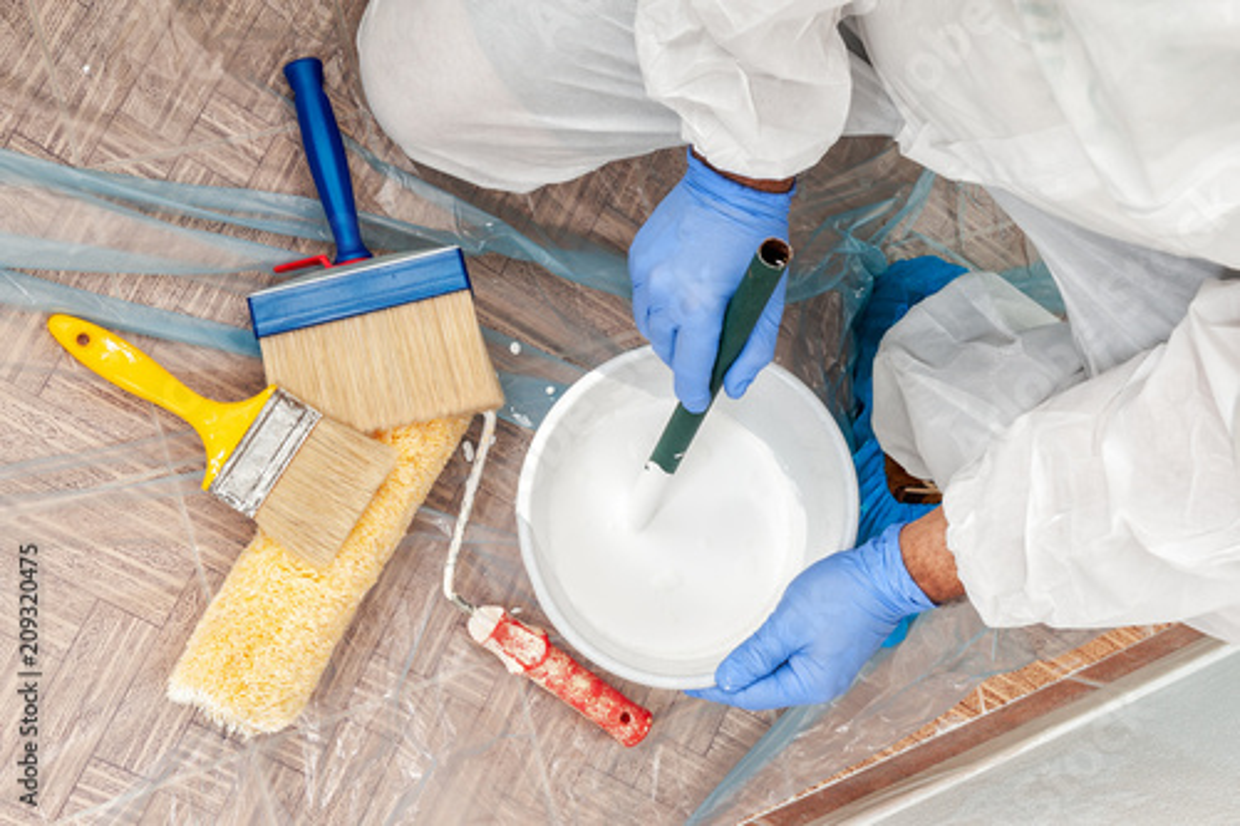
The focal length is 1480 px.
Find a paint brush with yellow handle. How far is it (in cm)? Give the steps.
Location: (254, 447)
Endpoints: (48, 321), (363, 512)
Size in the image = √((363 − 48)² + (512 − 321)²) = 368 px
Physical size ≈ 22.9 cm
Distance from the camera = focal length × physical size / size in the image = 1480 × 22.9 / 368 = 92.1 cm
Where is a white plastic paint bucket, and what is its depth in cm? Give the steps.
Location: (651, 596)
Endpoints: (544, 608), (832, 420)
Size in the image = √((832 − 544)² + (608 − 420)²) = 344 px
Physical size ≈ 23.5 cm
Distance from the camera = focal length × physical size / size in the image = 1480 × 23.5 / 344 = 101.1 cm
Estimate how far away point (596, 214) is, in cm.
104.7
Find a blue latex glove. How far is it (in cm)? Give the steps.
Location: (705, 276)
Endpoints: (693, 410), (713, 169)
Size in the image = √((713 − 693)² + (410 − 169)²) = 242 px
Physical size ≈ 14.3 cm
Distance from the camera = focal length × physical size / size in the image = 1480 × 14.3 / 242 = 87.5 cm
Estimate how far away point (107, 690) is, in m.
0.95
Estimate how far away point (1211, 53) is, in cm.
67.3
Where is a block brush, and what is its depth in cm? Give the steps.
Location: (370, 306)
Endpoints: (286, 68), (420, 420)
Size in the image = √((420 − 286)² + (420 − 68)²) = 377 px
Physical size ≈ 24.0 cm
Distance from the camera = focal length × physical size / size in the image = 1480 × 24.0 / 377 = 94.2 cm
